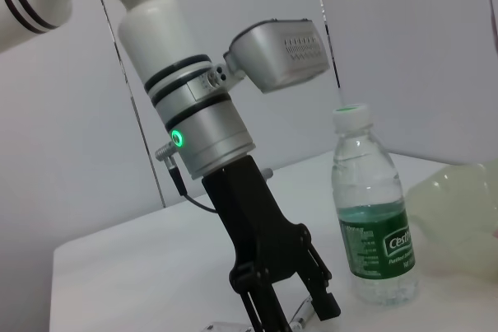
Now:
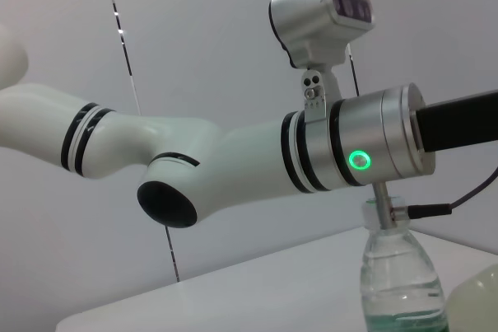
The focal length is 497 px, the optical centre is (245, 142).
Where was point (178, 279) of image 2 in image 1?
[164, 206]
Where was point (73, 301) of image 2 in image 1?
[67, 229]
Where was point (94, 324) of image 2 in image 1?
[90, 247]
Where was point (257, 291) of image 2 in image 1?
hidden
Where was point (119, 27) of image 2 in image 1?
out of view
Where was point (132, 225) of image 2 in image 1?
[117, 157]
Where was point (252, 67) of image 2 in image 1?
[224, 0]
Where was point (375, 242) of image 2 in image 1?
[344, 144]
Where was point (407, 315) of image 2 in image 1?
[371, 204]
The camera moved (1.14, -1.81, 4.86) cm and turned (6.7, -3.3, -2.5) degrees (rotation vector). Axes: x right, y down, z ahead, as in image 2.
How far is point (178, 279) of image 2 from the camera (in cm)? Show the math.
Match in image 1: (164, 206)
Lens distortion: small
With the camera's turn undone = (164, 206) rotated by (-6.7, 3.3, 2.5) degrees = (188, 262)
Parallax in y = 262 - 279 = -17 px
Pixels from centre = 262 - 142 = 120 px
Depth = (focal length · move down - pixels from centre · move ahead) / parallax = (497 · (-1.81) - 120 · 4.86) / (-17) = (-899.57 - 583.2) / (-17) = -1482.77 / (-17) = 87.2 cm
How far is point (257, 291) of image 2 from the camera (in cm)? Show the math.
Match in image 1: hidden, so can't triangulate
Estimated depth ≈ 74.1 cm
